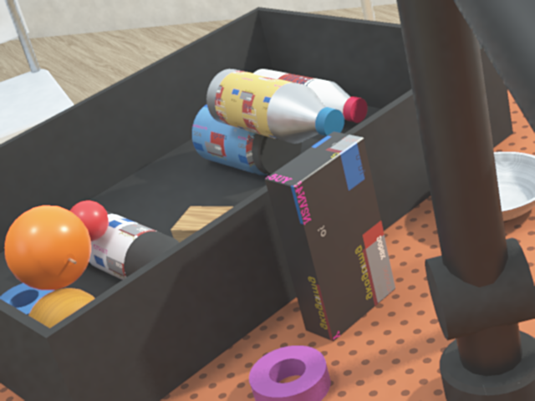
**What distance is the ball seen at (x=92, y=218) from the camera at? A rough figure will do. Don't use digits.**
One hundred three centimetres.

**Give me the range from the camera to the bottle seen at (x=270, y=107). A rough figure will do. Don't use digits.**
One hundred eight centimetres.

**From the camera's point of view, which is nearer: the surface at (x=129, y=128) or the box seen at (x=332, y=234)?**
The box seen at (x=332, y=234).

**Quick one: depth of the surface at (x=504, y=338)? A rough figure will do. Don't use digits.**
Seventy-six centimetres.

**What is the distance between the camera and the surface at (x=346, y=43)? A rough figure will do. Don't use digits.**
One hundred twenty-nine centimetres.

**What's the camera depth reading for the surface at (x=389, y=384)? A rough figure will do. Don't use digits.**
Eighty-four centimetres.

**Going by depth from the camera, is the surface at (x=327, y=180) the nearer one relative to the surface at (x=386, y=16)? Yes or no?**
Yes.

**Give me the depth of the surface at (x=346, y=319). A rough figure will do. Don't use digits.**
Ninety-two centimetres.

